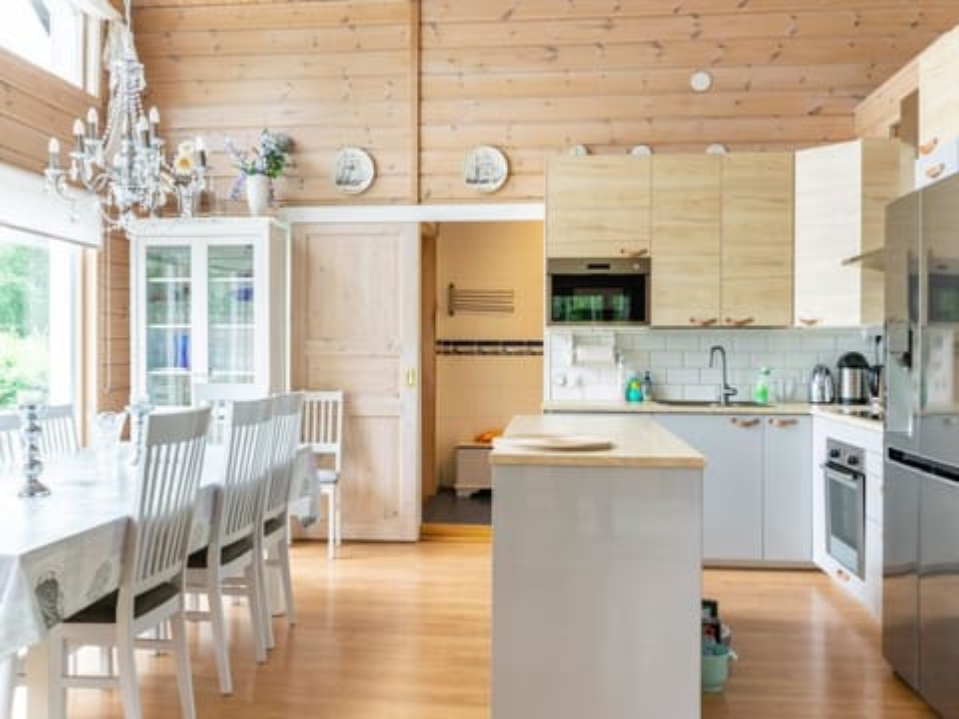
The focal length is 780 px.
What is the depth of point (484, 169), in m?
5.059
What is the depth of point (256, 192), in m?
4.973
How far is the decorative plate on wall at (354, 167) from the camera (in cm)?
515.6
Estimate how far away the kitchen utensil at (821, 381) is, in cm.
473.0
